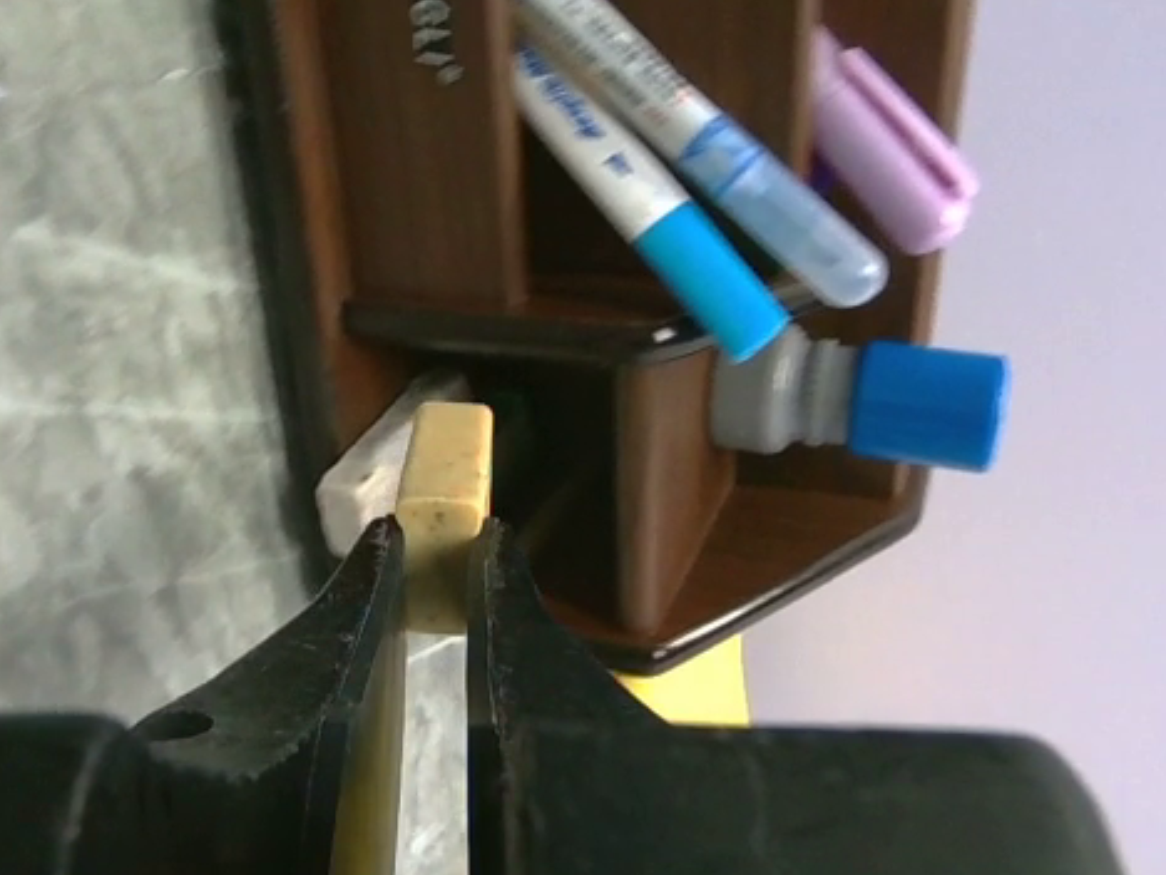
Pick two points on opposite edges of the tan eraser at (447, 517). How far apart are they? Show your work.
Actual size ~ 1.3 cm
Endpoints: (395, 512), (484, 522)
Size in the image = sqrt((484 - 395)**2 + (522 - 512)**2) = 90 px
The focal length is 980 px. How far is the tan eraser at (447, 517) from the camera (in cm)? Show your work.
Distance from the camera = focal length * actual size / size in the image = 980 * 1.3 / 90 = 14.2 cm
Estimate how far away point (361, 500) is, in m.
0.214
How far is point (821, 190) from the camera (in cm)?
21.8
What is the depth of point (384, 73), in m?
0.194
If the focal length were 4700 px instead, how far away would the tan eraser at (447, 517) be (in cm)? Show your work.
Distance from the camera = focal length * actual size / size in the image = 4700 * 1.3 / 90 = 67.9 cm
